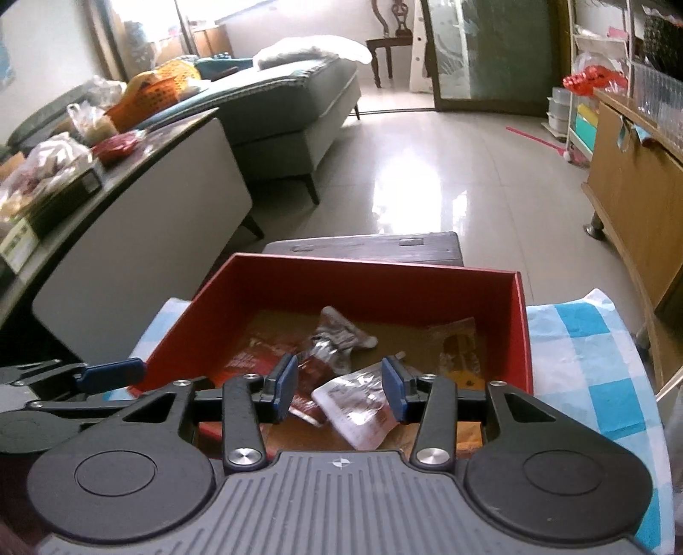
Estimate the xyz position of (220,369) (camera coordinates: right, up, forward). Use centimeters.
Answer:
(-12.1, -7.9, 29.4)

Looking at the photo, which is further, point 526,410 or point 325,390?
point 325,390

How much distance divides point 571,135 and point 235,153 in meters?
1.146

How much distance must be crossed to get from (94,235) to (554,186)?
1.194m

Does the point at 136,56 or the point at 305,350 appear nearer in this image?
the point at 305,350

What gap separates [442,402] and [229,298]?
0.915 feet

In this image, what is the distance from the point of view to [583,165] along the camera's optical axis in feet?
2.920

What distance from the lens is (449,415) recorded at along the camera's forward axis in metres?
0.072

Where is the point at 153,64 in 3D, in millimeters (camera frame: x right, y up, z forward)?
(-1288, 1537, 1483)

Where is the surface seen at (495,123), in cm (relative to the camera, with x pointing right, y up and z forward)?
(74.0, 79.9, 125.3)

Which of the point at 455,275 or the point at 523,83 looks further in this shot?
the point at 523,83

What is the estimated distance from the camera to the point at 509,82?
1253 mm

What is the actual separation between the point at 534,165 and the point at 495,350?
3.348 ft

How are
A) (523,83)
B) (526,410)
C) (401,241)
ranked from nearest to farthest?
(526,410) → (401,241) → (523,83)

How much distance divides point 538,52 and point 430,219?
4.293ft

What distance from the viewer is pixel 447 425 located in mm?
67

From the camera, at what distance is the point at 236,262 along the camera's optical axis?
0.325m

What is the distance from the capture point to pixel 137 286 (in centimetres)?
47.5

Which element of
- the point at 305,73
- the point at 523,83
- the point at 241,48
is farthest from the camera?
the point at 241,48

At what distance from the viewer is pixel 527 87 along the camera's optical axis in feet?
4.014

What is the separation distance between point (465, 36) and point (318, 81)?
1.081 metres

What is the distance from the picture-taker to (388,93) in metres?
1.869

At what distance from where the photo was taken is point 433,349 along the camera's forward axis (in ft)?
0.896
